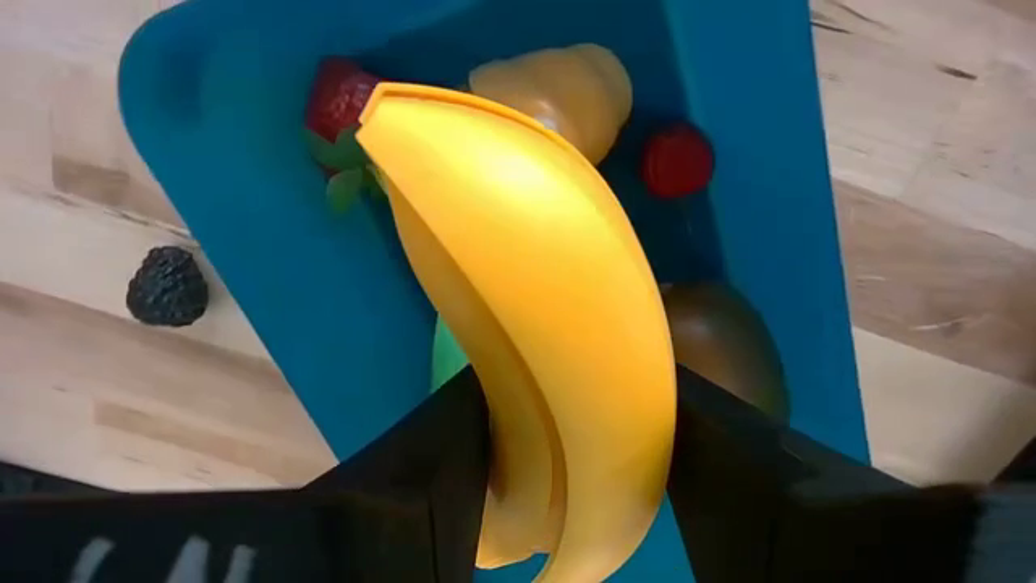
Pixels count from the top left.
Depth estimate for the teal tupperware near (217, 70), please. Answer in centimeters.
Roughly 11.4 cm.
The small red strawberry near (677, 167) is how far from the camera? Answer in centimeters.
Maybe 15.0 cm.
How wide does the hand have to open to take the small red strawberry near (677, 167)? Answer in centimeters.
Best guess: 2.1 cm.
